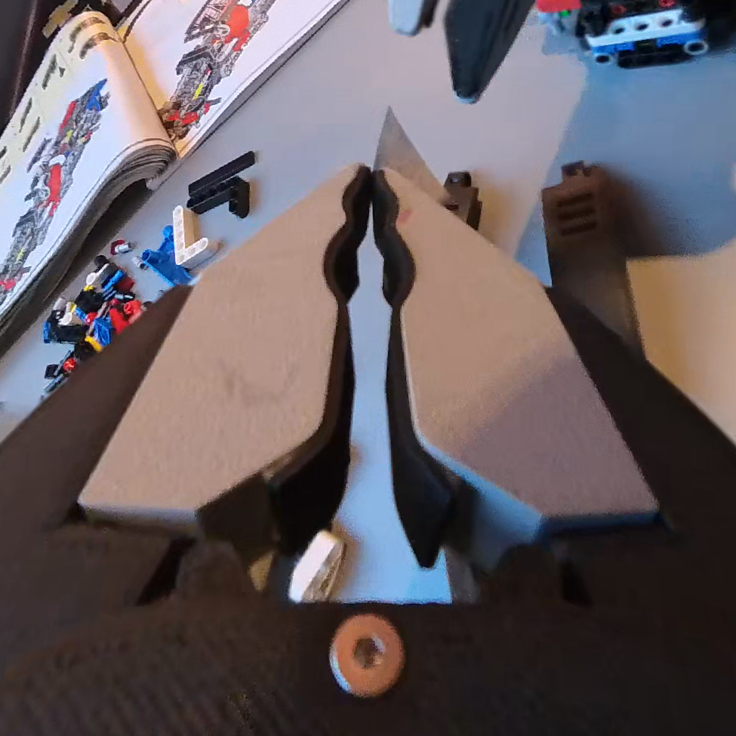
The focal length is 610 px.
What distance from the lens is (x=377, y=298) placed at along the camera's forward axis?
25.6cm

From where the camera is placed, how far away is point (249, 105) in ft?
1.097

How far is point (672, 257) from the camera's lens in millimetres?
195

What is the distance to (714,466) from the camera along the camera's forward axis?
73 millimetres

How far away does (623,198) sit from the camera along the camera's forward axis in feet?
0.678

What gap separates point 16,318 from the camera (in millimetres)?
386

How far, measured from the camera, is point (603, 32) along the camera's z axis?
19.8 cm

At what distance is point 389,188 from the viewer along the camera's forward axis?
11.6 cm

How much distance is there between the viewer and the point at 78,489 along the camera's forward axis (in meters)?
0.072
